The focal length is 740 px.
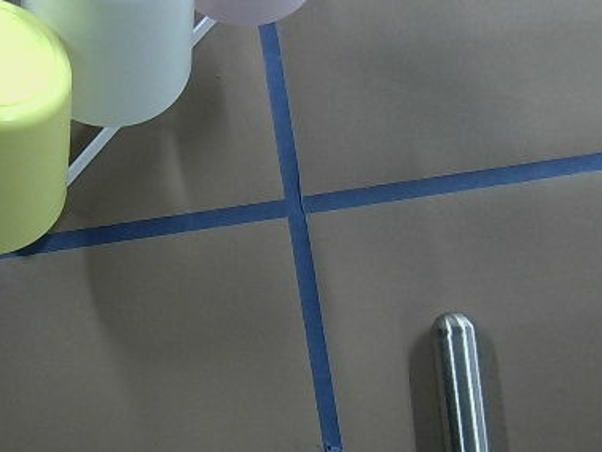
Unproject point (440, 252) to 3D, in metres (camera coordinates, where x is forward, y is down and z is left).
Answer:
(0.406, 0.014, -0.076)

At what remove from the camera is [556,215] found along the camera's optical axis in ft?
1.35

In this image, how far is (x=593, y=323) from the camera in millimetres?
404

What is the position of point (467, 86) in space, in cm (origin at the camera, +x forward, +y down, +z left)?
(42.0, -7.7, -9.2)

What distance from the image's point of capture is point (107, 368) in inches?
15.27

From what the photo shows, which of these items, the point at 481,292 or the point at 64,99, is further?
the point at 481,292

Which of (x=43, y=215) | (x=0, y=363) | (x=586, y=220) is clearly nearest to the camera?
(x=43, y=215)

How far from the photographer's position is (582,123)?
1.379 ft

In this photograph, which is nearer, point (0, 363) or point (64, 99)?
point (64, 99)

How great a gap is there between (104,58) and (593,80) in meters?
0.28

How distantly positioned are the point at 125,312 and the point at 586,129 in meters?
0.27

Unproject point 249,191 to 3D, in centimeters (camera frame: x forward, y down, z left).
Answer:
(40.6, -1.9, 2.8)

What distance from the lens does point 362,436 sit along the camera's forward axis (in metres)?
0.39

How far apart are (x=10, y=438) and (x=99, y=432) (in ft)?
0.15

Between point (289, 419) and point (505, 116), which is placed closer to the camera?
point (289, 419)

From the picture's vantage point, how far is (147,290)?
1.296ft

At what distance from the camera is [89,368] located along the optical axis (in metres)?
0.39

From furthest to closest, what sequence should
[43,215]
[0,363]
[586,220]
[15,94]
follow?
[586,220] > [0,363] > [43,215] > [15,94]

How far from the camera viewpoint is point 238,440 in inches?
15.19

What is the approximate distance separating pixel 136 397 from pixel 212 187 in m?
0.12

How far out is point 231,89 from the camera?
1.356 feet

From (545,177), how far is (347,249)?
116 millimetres

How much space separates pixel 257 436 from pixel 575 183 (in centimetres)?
22.2
